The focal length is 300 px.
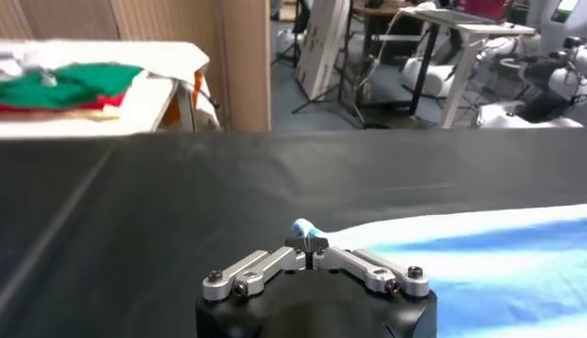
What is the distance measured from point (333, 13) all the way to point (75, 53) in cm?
189.6

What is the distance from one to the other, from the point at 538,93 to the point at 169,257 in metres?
2.342

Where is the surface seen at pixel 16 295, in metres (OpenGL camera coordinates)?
(-0.236, -0.106, -0.254)

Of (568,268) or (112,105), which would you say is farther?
(112,105)

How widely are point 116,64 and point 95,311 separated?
56.0cm

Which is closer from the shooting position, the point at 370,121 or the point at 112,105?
the point at 112,105

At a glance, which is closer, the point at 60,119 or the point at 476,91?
the point at 60,119

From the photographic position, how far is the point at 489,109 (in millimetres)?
1953

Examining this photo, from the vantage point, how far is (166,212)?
337 mm

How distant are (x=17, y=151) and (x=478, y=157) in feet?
2.198

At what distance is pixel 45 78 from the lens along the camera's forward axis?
0.521 meters

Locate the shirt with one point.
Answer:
(478, 253)

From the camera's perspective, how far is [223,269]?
28.3cm

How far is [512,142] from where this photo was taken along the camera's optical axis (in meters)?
0.495

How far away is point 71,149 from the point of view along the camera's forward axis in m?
0.428

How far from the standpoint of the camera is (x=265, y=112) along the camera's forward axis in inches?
57.83

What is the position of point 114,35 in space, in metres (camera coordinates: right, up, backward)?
(-0.824, 0.615, -1.366)

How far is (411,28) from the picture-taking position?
3474 mm
